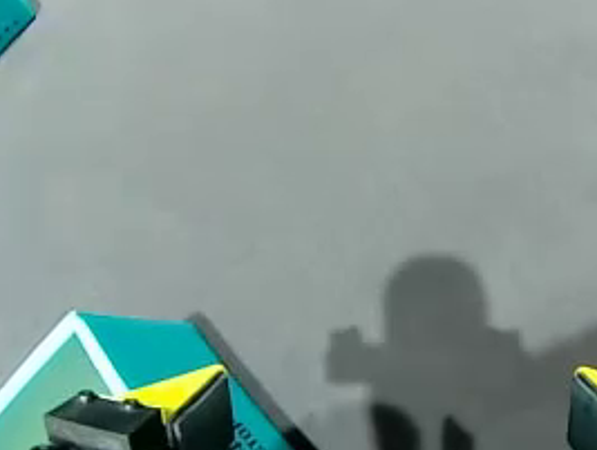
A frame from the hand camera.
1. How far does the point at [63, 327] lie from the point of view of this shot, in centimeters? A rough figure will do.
Maybe 21 centimeters.
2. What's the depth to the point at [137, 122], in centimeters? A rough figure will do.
Its depth is about 39 centimeters.
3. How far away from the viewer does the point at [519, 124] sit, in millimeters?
326 millimeters, roughly.
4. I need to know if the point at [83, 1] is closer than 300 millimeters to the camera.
No.
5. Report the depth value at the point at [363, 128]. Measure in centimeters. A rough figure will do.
It's 35 centimeters away.
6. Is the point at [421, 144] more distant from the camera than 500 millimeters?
No.
